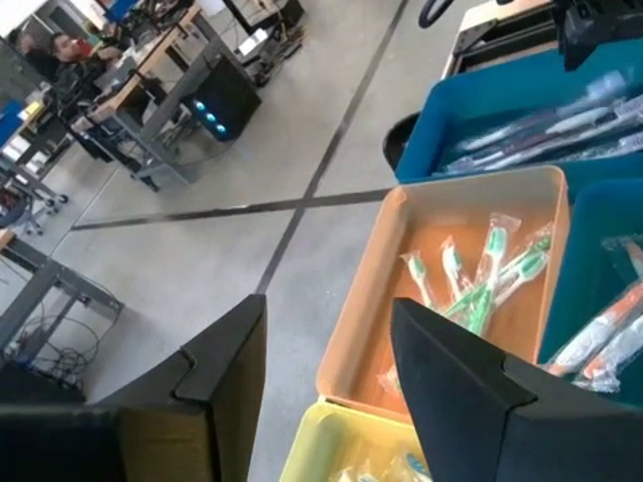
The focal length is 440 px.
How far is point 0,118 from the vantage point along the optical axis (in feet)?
14.016

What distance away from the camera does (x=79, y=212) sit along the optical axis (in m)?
4.890

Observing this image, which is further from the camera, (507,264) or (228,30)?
(228,30)

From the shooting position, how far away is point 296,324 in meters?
1.839

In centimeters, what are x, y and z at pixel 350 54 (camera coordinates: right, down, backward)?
(21.3, -141.4, -329.8)

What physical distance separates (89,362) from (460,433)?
308.5 centimetres

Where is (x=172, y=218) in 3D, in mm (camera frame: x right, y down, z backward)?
(-1171, -173, -3336)

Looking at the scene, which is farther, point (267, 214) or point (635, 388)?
point (267, 214)

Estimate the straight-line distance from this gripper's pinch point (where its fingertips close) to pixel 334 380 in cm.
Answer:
33.4

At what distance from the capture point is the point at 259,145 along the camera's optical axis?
3248mm

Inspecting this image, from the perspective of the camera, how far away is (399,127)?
0.624 meters

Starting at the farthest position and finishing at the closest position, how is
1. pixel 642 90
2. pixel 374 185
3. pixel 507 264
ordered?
pixel 374 185 > pixel 642 90 > pixel 507 264

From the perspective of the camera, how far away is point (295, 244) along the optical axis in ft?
7.253

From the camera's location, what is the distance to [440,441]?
0.264ft

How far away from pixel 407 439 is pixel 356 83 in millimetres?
2860

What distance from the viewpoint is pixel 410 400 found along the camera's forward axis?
0.094 m

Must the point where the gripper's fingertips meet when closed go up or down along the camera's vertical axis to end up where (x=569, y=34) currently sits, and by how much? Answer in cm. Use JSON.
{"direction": "up", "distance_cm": 18.5}

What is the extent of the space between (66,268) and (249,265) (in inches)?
53.44

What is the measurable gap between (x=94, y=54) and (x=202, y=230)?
2033 mm

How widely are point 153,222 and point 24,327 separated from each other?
1211 millimetres

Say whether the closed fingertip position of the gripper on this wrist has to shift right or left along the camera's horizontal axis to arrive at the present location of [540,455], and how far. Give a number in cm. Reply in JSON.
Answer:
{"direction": "right", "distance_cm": 2.2}

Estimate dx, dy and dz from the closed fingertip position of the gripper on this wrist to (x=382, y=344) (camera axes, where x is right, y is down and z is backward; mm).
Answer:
(60, 90, -354)

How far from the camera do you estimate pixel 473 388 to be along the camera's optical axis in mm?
68

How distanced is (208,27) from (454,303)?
3.884 m

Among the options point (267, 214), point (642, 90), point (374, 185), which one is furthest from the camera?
point (267, 214)

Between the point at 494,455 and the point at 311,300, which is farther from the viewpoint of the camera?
the point at 311,300

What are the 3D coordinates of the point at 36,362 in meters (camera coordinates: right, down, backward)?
(-1.765, 0.751, -2.568)
